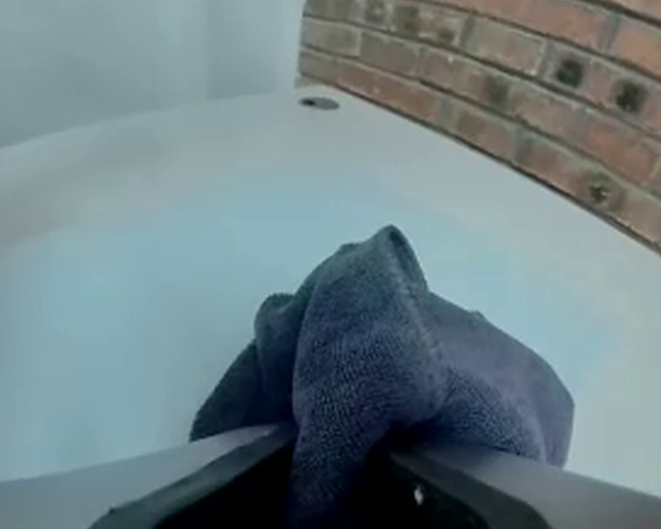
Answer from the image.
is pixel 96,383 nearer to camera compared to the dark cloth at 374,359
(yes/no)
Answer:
no
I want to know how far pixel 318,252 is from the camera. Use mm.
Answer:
293
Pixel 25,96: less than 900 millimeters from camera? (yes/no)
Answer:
yes
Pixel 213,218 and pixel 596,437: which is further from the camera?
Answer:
pixel 213,218
